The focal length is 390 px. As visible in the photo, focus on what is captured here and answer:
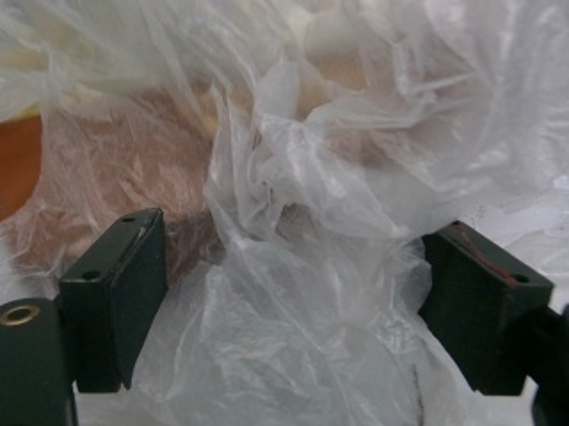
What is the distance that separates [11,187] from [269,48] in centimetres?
12.4

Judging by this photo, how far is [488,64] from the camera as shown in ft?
0.308

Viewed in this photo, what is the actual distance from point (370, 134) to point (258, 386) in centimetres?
7.5

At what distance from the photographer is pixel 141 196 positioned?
0.499 ft

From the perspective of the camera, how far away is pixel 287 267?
0.391ft

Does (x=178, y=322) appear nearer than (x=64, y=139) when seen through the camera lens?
Yes

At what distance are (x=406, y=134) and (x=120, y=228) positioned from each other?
0.075 m

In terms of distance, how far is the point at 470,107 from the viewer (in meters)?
0.095

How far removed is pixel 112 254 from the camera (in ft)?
0.262

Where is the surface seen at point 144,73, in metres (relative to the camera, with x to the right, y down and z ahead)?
(-0.060, -0.060, 0.162)

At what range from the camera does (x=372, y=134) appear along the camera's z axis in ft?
0.329

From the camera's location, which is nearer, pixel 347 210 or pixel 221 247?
pixel 347 210

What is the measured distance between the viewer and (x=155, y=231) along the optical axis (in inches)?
4.00

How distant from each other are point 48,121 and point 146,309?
0.118 m

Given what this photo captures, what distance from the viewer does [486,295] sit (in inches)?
3.30

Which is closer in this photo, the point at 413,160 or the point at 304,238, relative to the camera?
the point at 413,160

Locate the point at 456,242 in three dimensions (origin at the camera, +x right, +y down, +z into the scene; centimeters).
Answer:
(4.0, 0.7, 9.5)
